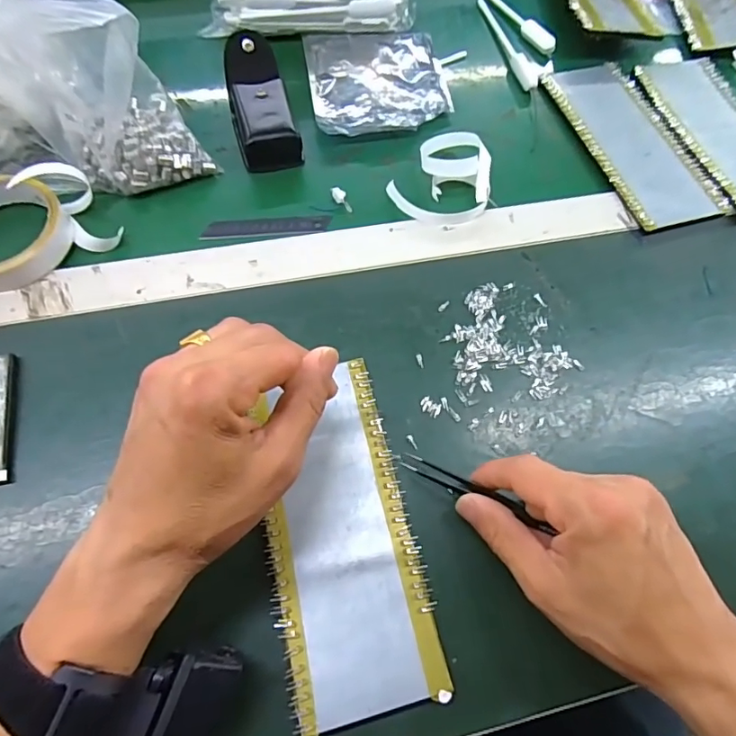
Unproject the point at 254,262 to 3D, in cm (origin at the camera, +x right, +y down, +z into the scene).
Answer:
(-8.6, -8.0, 37.9)

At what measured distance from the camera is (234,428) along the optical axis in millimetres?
211

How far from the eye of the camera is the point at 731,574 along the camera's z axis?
30.5 centimetres

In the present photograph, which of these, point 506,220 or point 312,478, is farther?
point 506,220

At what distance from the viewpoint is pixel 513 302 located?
379 mm

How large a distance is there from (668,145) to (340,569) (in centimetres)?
45.5

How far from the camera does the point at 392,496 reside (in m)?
0.307

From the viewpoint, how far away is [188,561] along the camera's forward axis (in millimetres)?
218

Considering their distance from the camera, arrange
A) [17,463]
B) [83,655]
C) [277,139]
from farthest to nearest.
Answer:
[277,139], [17,463], [83,655]

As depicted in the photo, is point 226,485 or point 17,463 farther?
point 17,463

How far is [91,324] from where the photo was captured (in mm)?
343

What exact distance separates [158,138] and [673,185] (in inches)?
16.67

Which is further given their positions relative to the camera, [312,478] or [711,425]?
[711,425]

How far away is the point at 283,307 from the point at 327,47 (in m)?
0.281

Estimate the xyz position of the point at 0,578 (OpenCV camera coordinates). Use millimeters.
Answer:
(-204, 117, 279)

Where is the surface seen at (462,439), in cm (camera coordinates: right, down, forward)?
(6.3, 4.7, 33.1)

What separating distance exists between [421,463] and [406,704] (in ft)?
0.422

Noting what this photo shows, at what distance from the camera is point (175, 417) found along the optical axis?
0.203 metres

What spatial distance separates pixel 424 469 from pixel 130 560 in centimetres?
17.2

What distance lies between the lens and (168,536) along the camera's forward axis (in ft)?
0.691

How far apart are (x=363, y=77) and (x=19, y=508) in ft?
1.392

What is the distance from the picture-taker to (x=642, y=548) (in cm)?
22.9

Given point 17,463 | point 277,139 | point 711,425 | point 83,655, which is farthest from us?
point 277,139
